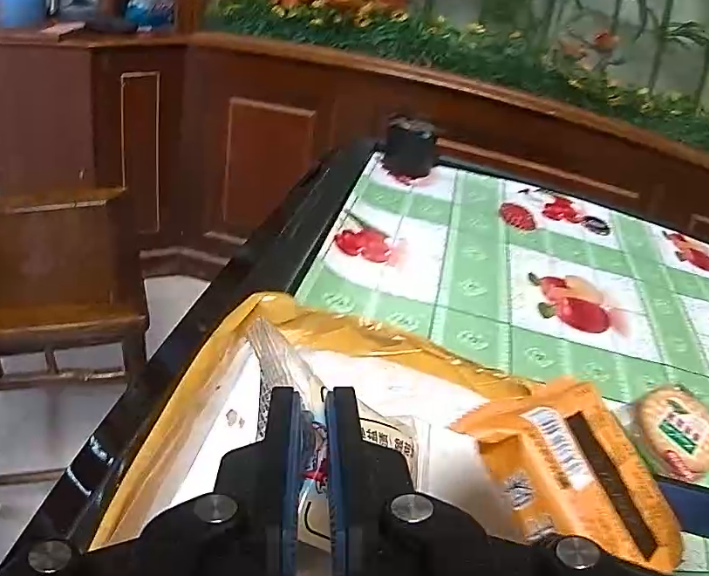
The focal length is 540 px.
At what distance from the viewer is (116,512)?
0.541 ft

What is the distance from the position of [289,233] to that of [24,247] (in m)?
0.62

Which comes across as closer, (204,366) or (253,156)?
(204,366)

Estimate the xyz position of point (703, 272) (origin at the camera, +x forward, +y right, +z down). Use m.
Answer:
(0.543, 0.417, -0.013)

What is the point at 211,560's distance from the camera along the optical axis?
72mm

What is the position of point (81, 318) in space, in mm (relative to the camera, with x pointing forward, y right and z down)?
(682, -379, 45)

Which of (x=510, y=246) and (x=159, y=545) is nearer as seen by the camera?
(x=159, y=545)

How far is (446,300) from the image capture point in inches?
16.03

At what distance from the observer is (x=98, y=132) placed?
4.000 ft

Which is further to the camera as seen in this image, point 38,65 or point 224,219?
point 224,219

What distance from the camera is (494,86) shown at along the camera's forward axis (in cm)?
118.3

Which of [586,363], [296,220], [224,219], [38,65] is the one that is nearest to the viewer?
[586,363]

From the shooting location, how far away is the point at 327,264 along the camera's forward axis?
1.347 ft

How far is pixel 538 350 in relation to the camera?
1.236ft

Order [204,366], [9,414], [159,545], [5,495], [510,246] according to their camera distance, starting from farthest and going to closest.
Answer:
[9,414] → [5,495] → [510,246] → [204,366] → [159,545]

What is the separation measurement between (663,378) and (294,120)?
110.7cm

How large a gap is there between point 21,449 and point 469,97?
126.7cm

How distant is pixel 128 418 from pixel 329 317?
0.385 feet

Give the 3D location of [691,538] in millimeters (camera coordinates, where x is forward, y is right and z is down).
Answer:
(249, 203, 150)

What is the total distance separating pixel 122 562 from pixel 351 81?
126.1 centimetres

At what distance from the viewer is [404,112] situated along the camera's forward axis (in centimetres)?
123.5

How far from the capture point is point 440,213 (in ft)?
1.74

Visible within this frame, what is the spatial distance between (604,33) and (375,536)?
138.3 cm
